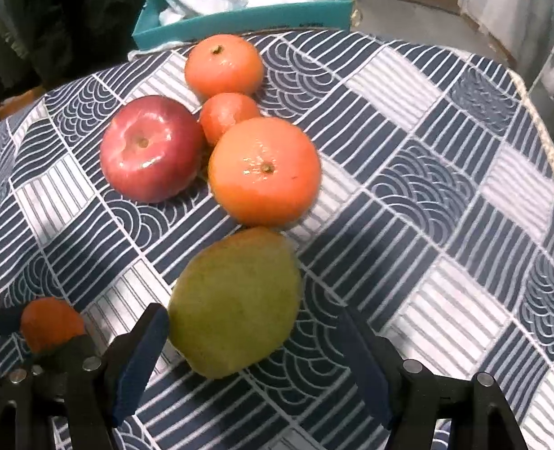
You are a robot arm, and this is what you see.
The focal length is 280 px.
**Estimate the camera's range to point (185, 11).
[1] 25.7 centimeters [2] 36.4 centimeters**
[2]

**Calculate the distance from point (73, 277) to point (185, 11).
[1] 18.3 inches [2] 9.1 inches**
[1]

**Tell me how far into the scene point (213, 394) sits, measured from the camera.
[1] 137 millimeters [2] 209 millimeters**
[1]

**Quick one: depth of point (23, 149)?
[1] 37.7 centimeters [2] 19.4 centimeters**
[2]

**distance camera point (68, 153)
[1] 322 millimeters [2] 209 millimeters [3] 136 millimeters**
[2]

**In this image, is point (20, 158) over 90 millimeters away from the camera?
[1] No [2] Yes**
[2]

